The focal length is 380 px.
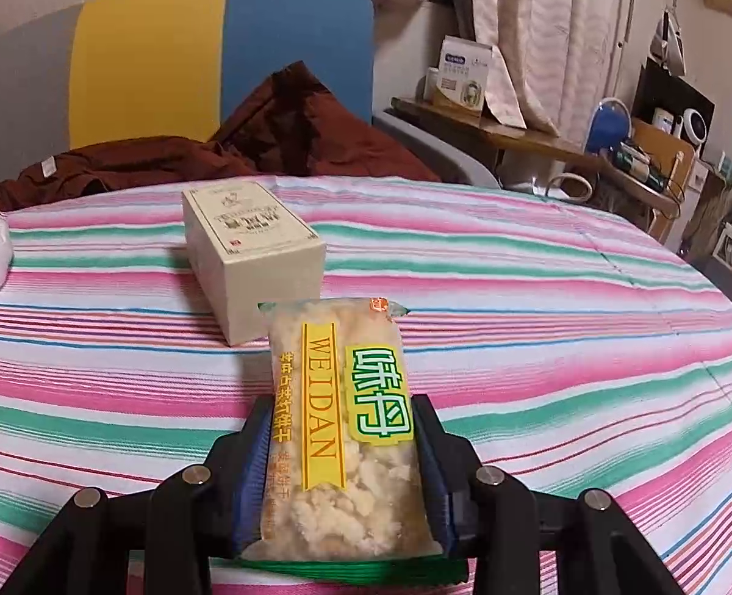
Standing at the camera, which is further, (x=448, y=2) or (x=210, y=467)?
(x=448, y=2)

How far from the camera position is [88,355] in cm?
14.7

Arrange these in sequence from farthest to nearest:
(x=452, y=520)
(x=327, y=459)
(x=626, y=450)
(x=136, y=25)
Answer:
(x=136, y=25), (x=626, y=450), (x=327, y=459), (x=452, y=520)

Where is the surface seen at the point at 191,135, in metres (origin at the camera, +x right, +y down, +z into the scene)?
(-0.385, -0.366, 0.718)

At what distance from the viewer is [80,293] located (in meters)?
0.181

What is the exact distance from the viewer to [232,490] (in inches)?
2.71

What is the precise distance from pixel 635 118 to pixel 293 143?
1885mm

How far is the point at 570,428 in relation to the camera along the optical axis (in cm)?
15.8

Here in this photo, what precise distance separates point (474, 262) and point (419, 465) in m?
0.210

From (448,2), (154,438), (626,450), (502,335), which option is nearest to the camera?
(154,438)

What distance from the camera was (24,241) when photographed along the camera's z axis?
8.35 inches

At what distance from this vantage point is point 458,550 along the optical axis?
0.062 metres

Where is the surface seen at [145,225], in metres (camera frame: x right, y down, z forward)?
(-0.172, -0.058, 0.254)

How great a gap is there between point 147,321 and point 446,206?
0.946ft

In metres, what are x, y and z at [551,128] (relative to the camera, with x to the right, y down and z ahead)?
(0.638, -0.571, 1.067)

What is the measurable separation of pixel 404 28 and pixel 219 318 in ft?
4.070

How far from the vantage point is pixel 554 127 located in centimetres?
107.8

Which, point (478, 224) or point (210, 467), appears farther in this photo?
point (478, 224)

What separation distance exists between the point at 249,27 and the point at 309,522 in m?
0.919

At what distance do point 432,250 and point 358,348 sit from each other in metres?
0.177

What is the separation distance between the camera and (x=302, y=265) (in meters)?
0.170

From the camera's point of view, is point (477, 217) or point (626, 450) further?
point (477, 217)

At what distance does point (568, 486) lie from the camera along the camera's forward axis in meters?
0.131
